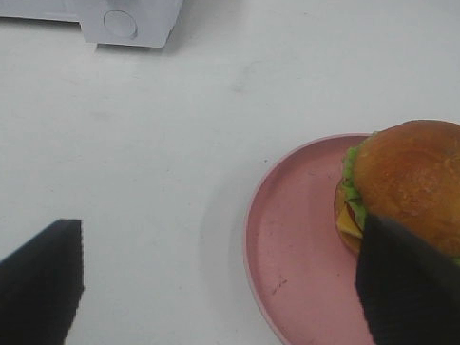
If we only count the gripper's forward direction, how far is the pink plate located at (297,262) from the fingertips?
21.0 cm.
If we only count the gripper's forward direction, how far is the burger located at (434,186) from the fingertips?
16.9 cm.
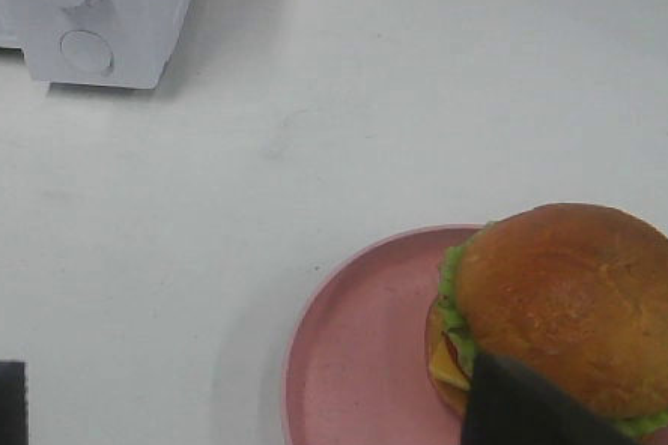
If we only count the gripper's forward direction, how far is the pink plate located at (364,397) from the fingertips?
22.5 cm.
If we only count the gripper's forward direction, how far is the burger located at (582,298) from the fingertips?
17.2 cm.
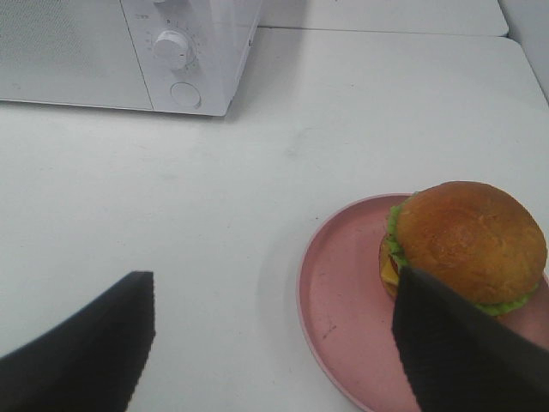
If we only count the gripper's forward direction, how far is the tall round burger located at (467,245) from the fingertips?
16.8 cm.
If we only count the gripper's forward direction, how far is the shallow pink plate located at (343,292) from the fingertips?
22.5 cm.
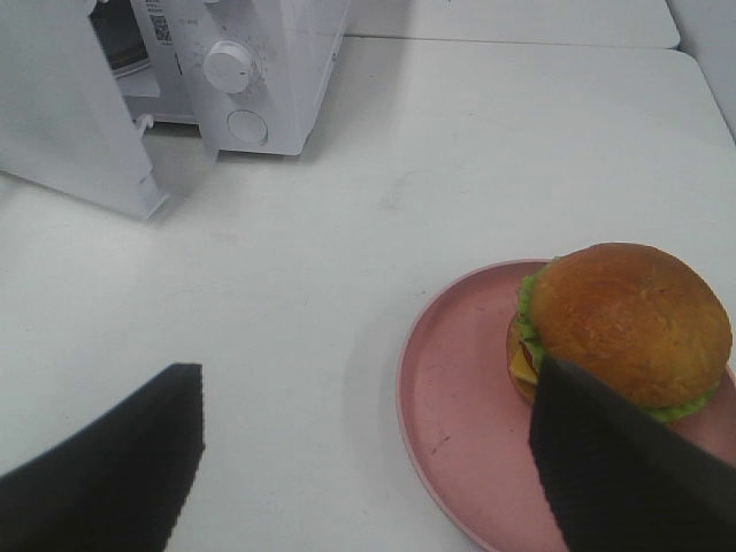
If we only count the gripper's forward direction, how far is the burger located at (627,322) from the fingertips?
17.0 cm.
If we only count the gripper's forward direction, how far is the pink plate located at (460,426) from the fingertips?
20.4 cm.
